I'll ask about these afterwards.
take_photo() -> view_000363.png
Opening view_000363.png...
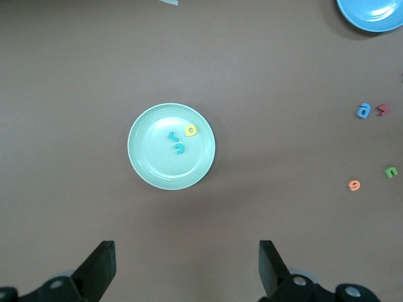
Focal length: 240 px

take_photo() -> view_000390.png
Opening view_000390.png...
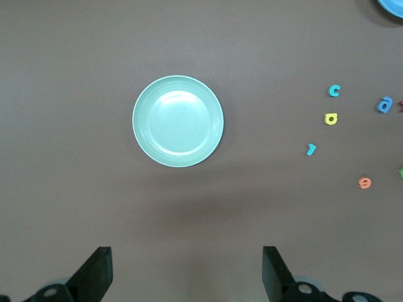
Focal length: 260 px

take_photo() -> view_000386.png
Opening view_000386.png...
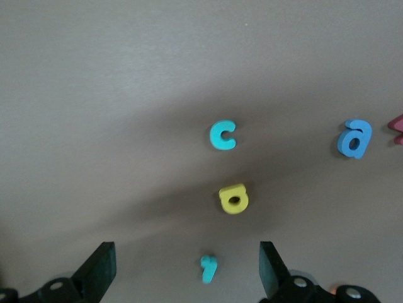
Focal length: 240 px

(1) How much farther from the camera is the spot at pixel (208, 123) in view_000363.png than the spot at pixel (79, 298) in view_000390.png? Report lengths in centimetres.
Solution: 45.3 centimeters
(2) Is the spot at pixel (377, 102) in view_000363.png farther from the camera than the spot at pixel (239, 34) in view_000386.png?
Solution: yes
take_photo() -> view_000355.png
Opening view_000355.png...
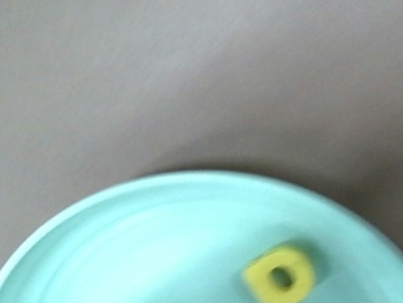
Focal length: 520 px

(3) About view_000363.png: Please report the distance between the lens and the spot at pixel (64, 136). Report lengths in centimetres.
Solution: 56.4 centimeters
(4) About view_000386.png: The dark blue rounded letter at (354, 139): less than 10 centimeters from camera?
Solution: no
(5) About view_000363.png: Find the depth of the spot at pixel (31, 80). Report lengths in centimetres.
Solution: 54.5 centimeters
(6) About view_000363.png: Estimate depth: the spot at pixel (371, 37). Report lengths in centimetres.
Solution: 54.5 centimeters
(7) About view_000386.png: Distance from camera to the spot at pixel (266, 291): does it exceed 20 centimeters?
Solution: no
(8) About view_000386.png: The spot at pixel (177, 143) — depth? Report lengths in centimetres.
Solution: 21.2 centimeters
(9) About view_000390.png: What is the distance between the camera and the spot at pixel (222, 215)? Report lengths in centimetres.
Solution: 60.6 centimeters
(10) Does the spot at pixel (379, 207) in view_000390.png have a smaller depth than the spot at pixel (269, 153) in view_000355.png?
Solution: no
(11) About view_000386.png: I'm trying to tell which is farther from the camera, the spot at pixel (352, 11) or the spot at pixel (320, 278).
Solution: the spot at pixel (320, 278)
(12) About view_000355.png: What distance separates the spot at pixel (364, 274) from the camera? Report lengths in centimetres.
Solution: 19.2 centimeters
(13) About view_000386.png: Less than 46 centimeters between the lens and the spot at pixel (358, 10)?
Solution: yes
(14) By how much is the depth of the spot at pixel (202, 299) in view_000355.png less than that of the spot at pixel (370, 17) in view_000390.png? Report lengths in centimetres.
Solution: 31.7 centimeters
